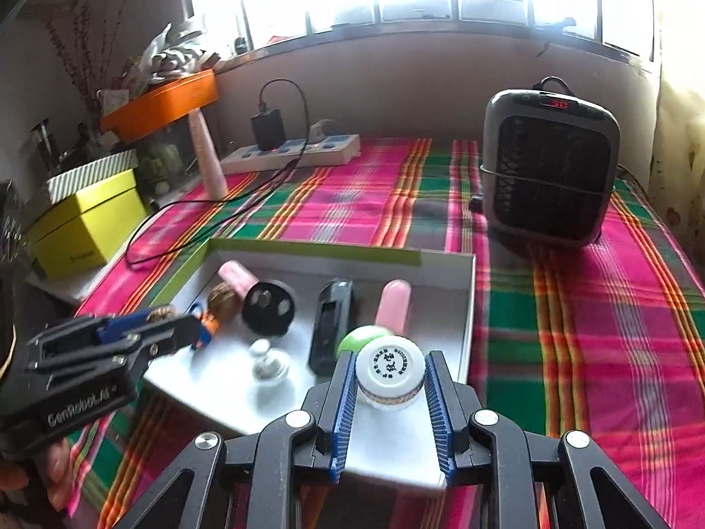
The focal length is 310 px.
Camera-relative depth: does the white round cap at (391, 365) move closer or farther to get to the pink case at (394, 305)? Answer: Farther.
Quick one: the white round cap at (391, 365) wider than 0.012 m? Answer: Yes.
